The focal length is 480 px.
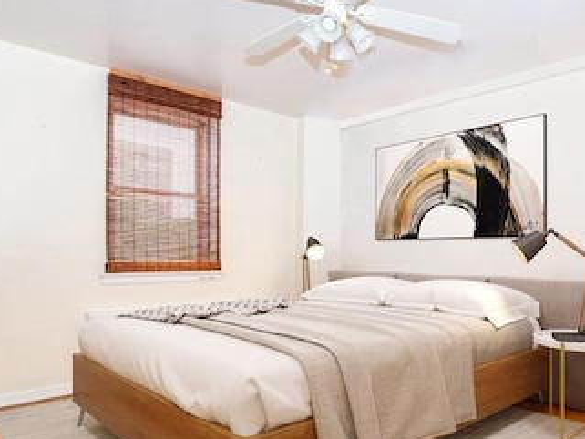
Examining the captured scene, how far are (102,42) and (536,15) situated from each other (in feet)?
9.02

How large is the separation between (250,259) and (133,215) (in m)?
1.07

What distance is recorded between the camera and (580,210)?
293 cm

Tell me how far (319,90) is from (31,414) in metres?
3.12

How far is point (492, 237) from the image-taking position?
11.4ft

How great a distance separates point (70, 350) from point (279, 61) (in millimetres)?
2591

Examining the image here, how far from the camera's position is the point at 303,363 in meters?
1.77

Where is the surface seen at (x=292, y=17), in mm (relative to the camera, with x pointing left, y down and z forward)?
(-44, -1152, 3029)

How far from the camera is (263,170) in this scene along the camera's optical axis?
4.84 m

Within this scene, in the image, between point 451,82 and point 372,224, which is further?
point 372,224

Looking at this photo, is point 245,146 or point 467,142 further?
point 245,146

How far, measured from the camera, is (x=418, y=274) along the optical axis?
157 inches

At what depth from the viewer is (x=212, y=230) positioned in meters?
4.49

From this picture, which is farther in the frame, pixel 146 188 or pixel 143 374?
pixel 146 188

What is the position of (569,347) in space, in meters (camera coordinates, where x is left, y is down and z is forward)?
(-1.46, 0.66, 2.22)

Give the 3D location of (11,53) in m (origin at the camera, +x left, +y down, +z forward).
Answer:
(1.78, -1.05, 3.84)

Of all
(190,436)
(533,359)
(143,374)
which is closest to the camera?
(190,436)

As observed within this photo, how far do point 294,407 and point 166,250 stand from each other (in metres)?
2.80

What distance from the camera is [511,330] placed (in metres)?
2.67

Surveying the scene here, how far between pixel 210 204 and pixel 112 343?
79.5 inches

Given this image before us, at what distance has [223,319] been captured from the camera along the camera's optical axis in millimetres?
2806

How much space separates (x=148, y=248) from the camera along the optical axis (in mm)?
4207

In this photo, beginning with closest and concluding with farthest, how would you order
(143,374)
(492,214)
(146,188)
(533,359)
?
(143,374), (533,359), (492,214), (146,188)
